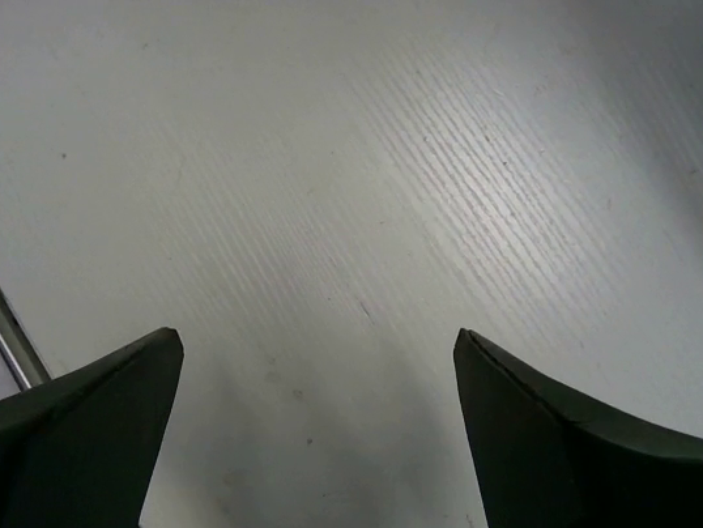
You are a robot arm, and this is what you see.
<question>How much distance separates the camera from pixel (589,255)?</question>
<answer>I'd say 23.0 centimetres.</answer>
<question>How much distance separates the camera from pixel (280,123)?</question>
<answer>I'd say 24.8 centimetres.</answer>
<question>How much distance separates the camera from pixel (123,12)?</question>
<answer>I'd say 25.8 centimetres.</answer>
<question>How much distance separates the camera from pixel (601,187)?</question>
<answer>I'd say 23.1 centimetres.</answer>
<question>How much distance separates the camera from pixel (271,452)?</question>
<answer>I'd say 24.3 centimetres.</answer>
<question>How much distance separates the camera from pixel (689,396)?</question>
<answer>I'd say 22.4 centimetres.</answer>
